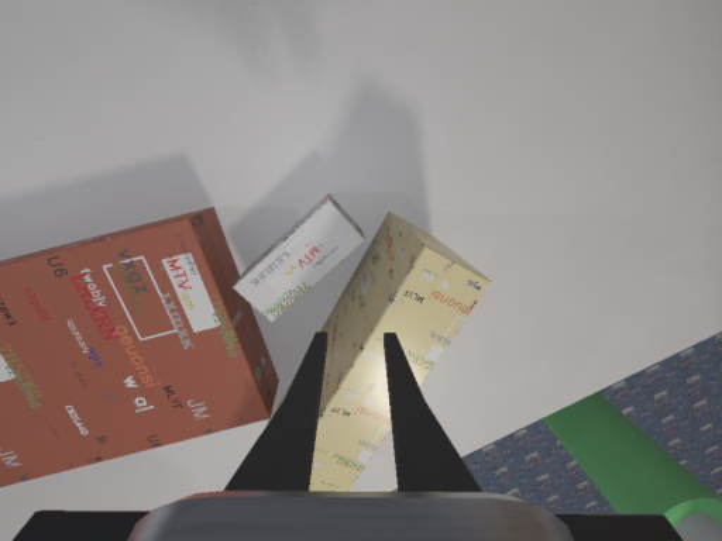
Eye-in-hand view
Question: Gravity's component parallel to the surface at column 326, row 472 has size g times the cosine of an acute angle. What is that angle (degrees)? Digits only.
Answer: 90

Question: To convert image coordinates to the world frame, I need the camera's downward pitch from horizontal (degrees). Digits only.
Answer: 71

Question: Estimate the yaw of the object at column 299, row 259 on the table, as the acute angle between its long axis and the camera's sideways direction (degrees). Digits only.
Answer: 41

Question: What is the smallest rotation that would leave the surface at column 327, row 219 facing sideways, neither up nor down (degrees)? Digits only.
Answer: 90

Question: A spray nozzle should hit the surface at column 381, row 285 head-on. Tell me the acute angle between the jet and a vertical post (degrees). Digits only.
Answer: 90

